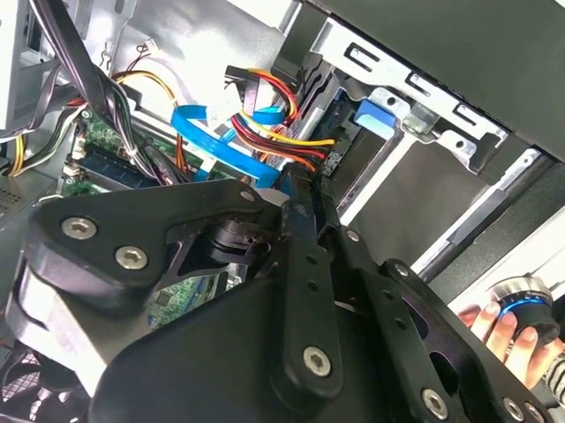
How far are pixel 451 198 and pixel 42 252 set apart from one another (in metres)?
0.189

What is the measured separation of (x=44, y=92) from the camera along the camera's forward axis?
212 millimetres

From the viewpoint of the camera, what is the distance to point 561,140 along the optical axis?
0.128 m

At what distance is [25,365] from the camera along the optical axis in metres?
0.328

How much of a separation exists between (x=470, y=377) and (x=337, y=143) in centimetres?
9.6

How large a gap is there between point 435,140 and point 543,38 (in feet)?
0.156

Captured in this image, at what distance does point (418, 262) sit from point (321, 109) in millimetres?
86

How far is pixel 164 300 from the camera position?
40.8cm

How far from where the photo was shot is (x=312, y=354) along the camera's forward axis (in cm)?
6.4

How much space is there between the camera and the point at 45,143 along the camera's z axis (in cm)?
31.5

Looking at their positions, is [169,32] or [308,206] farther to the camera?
[169,32]

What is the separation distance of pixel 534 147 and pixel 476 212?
3.4cm

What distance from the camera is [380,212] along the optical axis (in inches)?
10.73

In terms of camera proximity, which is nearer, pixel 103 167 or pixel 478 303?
pixel 103 167

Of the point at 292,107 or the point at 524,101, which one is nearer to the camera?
the point at 524,101

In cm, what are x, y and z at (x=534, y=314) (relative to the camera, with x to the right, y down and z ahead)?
(26.5, 10.9, 36.1)

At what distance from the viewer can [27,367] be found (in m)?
0.327

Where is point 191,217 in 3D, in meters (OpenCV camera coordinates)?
(-0.023, 0.002, 0.089)

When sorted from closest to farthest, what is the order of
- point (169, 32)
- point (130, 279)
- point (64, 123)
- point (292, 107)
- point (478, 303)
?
point (130, 279), point (292, 107), point (169, 32), point (64, 123), point (478, 303)

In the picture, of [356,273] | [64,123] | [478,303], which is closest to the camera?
[356,273]

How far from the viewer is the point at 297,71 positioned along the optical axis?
0.402ft

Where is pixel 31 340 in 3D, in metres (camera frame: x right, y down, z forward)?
(-0.054, 0.028, 0.075)

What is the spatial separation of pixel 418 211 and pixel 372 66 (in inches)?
4.98
